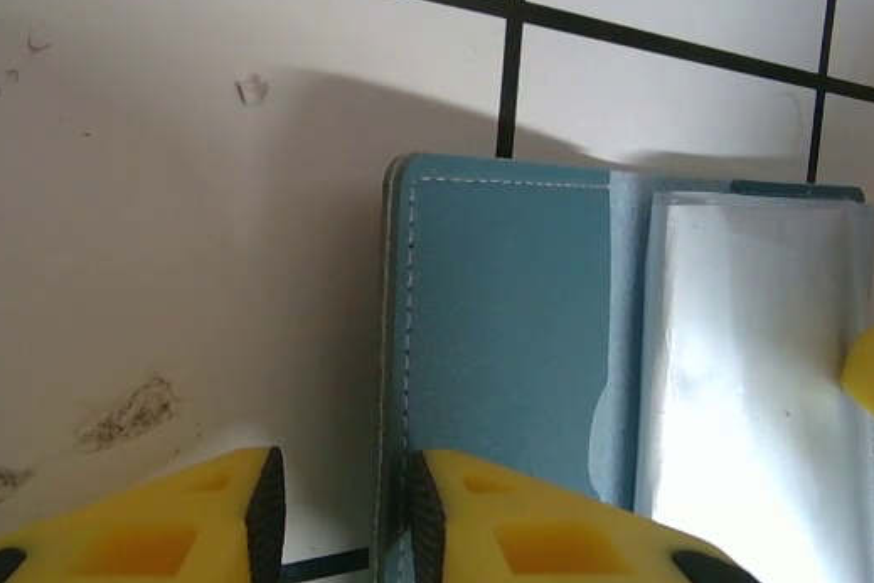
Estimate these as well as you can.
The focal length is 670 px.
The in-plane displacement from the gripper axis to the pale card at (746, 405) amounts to 8.5 cm to the right and 2.2 cm down.
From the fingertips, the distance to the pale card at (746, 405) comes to 9.7 cm.
